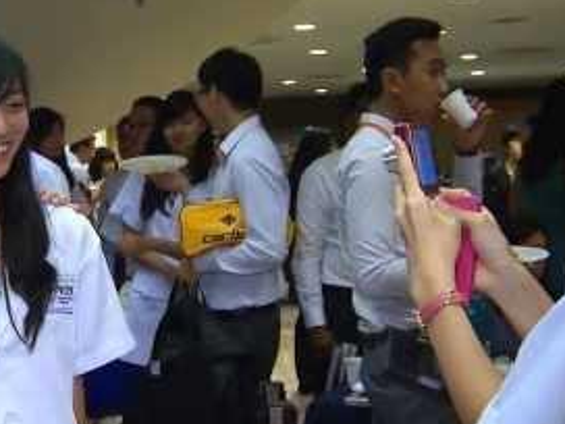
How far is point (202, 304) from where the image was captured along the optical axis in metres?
4.04

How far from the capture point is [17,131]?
5.70ft

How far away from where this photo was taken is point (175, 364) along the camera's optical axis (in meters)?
3.93

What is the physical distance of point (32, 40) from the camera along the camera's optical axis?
6960 millimetres

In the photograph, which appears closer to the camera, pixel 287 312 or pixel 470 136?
pixel 470 136

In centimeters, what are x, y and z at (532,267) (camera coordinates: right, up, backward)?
(64, -14, -294)

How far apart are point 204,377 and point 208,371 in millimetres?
27

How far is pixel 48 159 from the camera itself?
5.32 metres

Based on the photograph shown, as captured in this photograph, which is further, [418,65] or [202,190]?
[202,190]

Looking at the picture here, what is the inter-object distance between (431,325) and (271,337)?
2.72 meters

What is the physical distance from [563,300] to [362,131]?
2027 millimetres

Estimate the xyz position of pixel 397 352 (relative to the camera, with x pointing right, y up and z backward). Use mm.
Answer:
(293, -362, -2891)

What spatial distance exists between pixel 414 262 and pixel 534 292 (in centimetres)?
19

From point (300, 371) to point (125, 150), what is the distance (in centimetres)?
166

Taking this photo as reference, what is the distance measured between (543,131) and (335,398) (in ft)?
5.25

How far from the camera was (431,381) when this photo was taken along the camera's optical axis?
2.81 m

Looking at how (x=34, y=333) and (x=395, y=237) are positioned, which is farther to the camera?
(x=395, y=237)

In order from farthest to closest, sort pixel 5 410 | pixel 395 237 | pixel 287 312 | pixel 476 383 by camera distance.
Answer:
pixel 287 312, pixel 395 237, pixel 5 410, pixel 476 383

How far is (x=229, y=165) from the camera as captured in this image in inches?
158

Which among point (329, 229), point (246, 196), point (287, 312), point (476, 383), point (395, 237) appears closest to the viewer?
point (476, 383)

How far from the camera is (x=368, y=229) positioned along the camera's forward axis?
293 cm

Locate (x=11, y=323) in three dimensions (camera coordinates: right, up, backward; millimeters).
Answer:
(-418, -173, -1656)

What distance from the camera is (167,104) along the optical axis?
15.0ft
